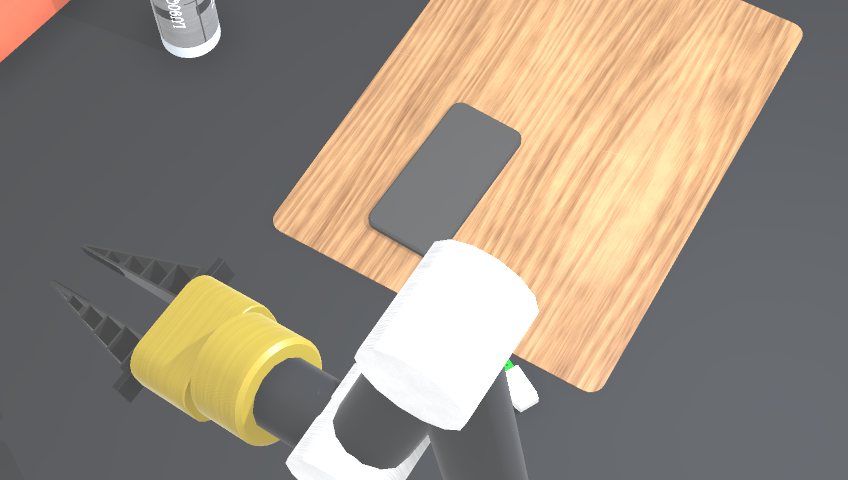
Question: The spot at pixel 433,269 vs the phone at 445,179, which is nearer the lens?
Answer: spot at pixel 433,269

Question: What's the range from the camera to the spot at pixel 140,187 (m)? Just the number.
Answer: 1.21

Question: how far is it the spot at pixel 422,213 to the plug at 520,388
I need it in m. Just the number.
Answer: 0.17

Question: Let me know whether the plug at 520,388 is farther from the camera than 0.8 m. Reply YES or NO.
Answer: YES.

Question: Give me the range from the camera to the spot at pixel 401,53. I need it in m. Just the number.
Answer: 1.27

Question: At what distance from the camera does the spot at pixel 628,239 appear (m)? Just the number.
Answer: 1.18

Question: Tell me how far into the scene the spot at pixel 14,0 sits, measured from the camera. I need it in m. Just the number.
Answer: 1.24

